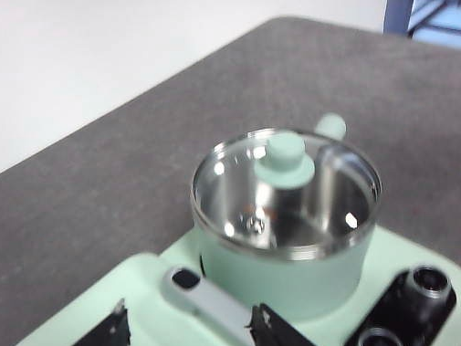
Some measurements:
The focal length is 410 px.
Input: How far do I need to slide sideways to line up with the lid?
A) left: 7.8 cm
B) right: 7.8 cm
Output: B
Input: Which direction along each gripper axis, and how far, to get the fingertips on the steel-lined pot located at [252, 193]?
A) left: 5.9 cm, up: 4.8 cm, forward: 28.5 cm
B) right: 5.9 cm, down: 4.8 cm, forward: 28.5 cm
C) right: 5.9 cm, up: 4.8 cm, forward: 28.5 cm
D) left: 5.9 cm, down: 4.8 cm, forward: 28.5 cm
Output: B
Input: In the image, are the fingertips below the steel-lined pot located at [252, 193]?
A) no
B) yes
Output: B
